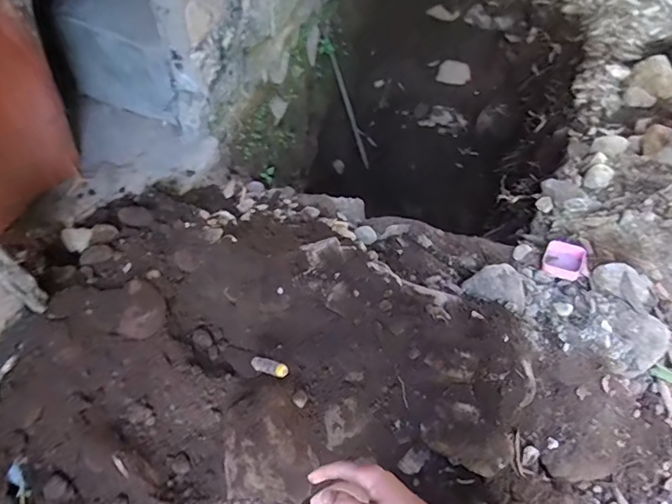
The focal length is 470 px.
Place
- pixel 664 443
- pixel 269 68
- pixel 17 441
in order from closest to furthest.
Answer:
pixel 17 441, pixel 664 443, pixel 269 68

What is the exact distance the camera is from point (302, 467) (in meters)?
1.098

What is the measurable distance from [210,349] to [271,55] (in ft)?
3.795

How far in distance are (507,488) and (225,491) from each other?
700 mm

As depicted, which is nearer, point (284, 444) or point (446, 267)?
point (284, 444)

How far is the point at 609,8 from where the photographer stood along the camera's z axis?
6.750 feet

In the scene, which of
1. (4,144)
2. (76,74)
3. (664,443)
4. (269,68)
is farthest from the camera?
(269,68)

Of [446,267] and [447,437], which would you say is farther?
[446,267]

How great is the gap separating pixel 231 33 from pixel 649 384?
168.9 cm

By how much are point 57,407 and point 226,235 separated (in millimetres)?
584

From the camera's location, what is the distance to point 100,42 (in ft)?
4.585

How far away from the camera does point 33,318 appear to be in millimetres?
1056

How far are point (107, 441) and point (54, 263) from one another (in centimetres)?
51.6

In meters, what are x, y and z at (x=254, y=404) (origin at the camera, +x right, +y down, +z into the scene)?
(-0.199, 0.371, 1.132)

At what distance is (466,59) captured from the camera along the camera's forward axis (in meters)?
2.633

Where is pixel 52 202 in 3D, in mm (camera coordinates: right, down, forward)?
(-865, -150, 1421)

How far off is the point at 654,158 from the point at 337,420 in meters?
1.567

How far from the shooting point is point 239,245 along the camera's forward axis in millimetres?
1293

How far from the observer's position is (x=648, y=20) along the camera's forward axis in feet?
6.796

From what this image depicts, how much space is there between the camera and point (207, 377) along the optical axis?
1215 millimetres

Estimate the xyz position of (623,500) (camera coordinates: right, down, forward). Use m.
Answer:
(0.785, 0.679, 1.272)

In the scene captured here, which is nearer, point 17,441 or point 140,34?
point 17,441

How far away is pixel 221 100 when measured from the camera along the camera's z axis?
5.267 feet
